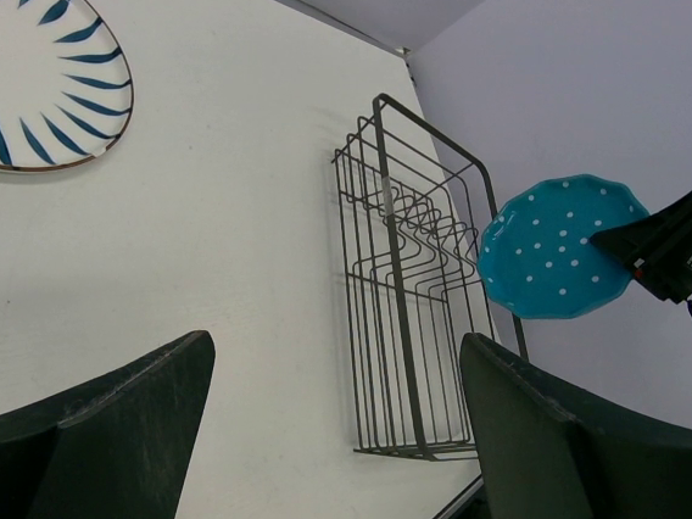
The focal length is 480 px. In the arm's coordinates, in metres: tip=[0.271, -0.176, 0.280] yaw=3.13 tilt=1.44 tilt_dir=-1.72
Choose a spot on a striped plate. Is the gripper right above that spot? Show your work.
Striped plate: at (51, 95)
Going straight down, the gripper lands at: (59, 442)
Offset right in the picture ≈ -0.081 m
Offset up in the picture ≈ 0.250 m
Picture right, in the arm's axes = (cos(yaw), sin(yaw)) = (cos(3.13), sin(3.13)) = (-1.000, 0.012)
Picture up, in the arm's axes = (-sin(yaw), cos(yaw)) = (-0.012, -1.000)
Move = offset right × picture right + offset up × picture up = -0.081 × (-1.000, 0.012) + 0.250 × (-0.012, -1.000) = (0.078, -0.251) m
New position = tip + move = (0.271, -0.176) + (0.078, -0.251) = (0.349, -0.427) m
Length of the move = √(0.078² + (-0.251)²) = 0.263 m
Lined up (within 0.02 m)? 0.263 ≥ 0.02, so no
